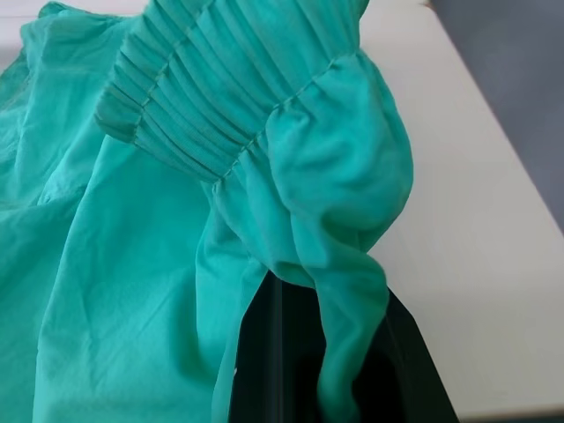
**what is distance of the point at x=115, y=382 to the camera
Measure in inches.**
3.8 in

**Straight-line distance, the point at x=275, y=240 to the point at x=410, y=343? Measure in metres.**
0.030 m

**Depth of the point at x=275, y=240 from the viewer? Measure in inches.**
2.6 in

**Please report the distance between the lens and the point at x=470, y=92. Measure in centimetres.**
30.7 cm

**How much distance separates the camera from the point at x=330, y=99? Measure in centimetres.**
6.5 cm

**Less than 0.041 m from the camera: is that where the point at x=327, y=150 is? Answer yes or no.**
no

